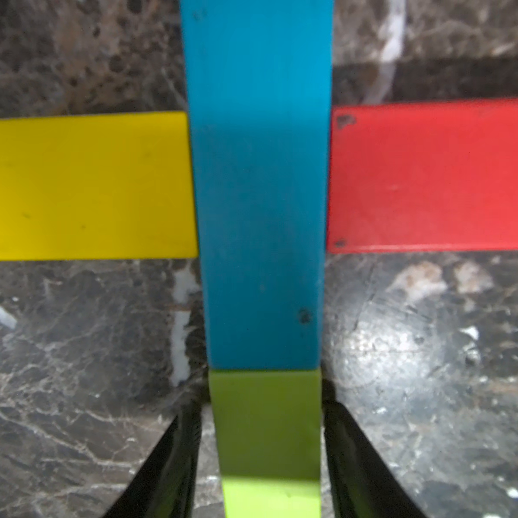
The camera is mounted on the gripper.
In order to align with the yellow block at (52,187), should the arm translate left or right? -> Left!
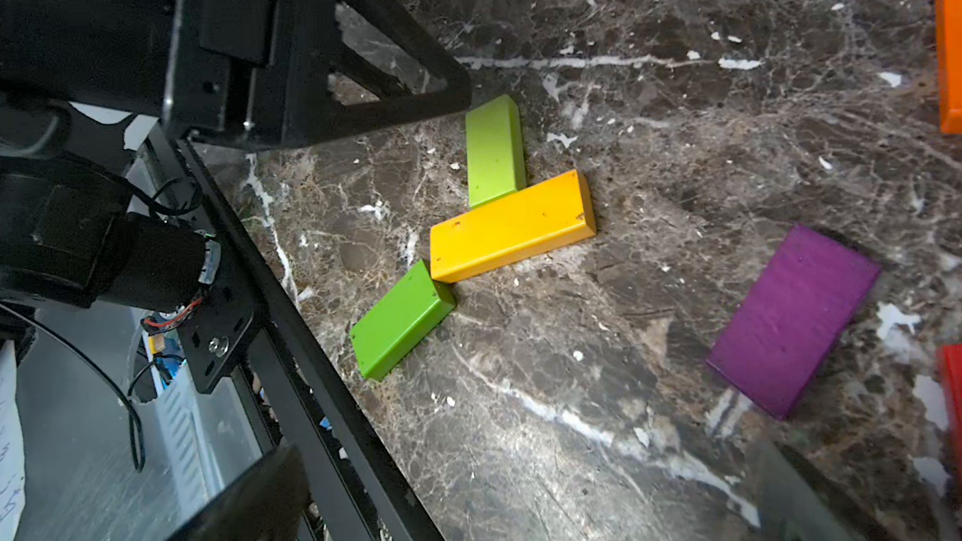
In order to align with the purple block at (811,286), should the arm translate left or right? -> Right!
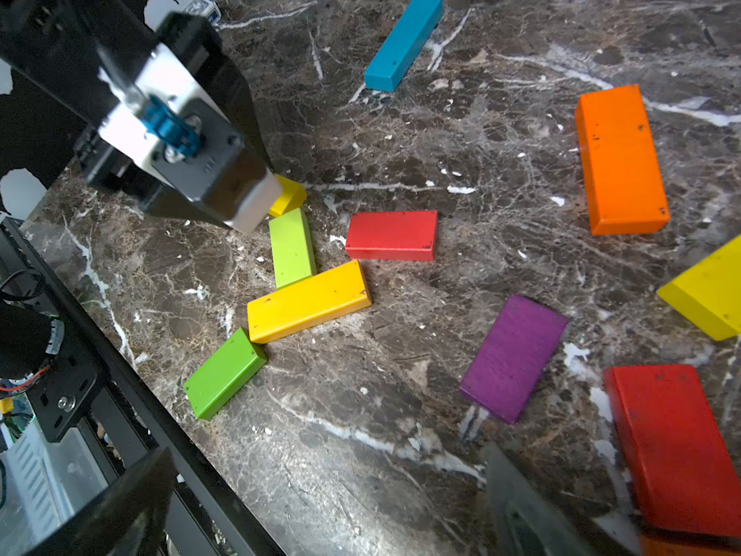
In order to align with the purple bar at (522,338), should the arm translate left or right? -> Right!
